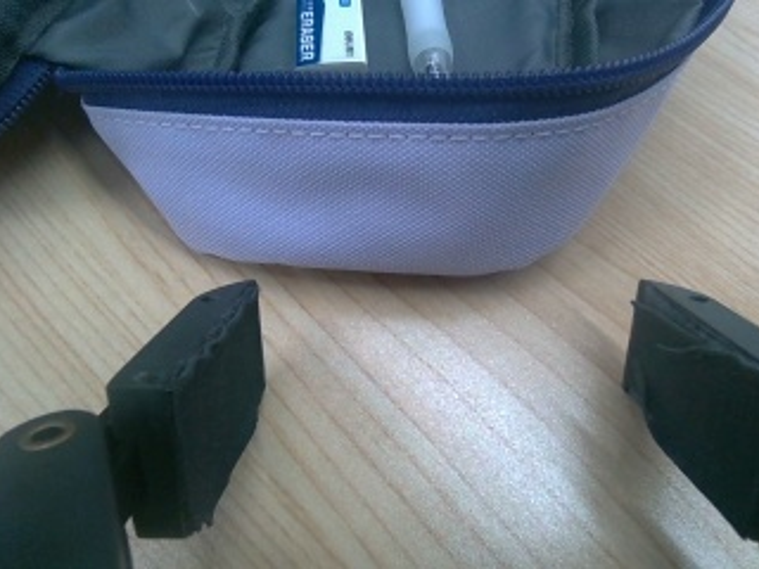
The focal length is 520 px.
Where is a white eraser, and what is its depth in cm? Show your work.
Position in the image: (340, 29)
Endpoints: (297, 35), (364, 35)
Span in the image = 364 - 297 = 67 px
Physical span ≈ 1.7 cm
Distance = focal length × physical span / span in the image = 520 × 1.7 / 67 = 13.2 cm
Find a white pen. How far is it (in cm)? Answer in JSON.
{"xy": [430, 46], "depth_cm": 13.0}
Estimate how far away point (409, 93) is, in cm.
8.3
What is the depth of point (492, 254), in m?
0.100
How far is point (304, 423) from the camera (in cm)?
10.0
